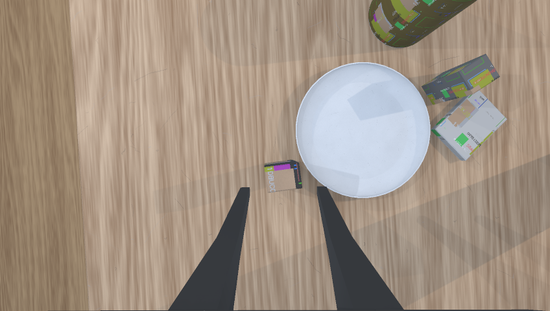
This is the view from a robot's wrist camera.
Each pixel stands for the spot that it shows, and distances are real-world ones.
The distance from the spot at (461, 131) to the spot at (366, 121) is 9.8 centimeters.
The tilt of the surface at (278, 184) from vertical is 90 deg.
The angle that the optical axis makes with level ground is 88 deg.
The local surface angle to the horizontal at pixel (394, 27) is 90 deg.
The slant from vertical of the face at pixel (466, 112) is 90 deg.
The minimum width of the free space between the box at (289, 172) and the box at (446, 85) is 15.8 centimeters.
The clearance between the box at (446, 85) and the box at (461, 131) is 1.1 centimeters.
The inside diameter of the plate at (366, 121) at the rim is 13.6 centimeters.
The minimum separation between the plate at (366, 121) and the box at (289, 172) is 0.9 centimeters.
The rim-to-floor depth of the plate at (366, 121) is 1.2 centimeters.
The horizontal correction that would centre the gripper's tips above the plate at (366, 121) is 9.9 centimeters.
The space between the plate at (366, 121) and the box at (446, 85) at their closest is 1.2 centimeters.
